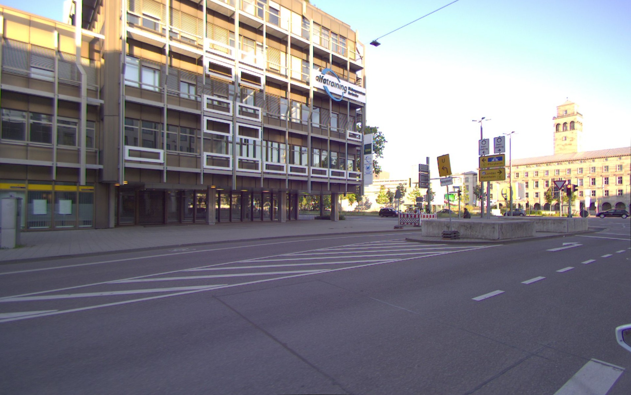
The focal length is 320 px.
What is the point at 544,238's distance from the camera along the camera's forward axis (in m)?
14.5

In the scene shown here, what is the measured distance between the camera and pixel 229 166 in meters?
24.6

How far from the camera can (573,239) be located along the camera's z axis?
14.3 meters

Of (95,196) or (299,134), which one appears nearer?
(95,196)

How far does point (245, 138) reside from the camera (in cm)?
2823

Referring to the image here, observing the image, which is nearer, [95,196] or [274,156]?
[95,196]

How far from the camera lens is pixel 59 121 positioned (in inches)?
819

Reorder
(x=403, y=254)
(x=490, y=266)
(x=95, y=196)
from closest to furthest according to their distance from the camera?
(x=490, y=266) → (x=403, y=254) → (x=95, y=196)

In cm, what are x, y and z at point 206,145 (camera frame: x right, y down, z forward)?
(-963, -452, 2791)

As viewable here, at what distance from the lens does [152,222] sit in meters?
27.5

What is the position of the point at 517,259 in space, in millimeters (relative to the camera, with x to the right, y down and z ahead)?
(5410, 1552, 8773)

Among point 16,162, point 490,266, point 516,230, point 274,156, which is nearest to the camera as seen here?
point 490,266

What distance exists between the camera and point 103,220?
72.8 feet

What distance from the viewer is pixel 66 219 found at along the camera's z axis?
2179 centimetres

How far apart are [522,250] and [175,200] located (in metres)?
31.0

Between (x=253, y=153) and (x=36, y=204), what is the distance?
1454cm

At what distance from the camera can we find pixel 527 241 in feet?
43.0

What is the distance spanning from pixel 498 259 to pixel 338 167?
24.4m

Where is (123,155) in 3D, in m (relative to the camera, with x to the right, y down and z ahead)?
(-11.96, -2.61, 19.94)

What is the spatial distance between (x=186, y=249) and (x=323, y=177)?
2094 cm

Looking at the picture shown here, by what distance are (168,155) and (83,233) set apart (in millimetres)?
7176

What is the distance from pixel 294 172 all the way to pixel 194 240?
17.2 metres

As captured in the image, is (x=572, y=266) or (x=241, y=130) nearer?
(x=572, y=266)
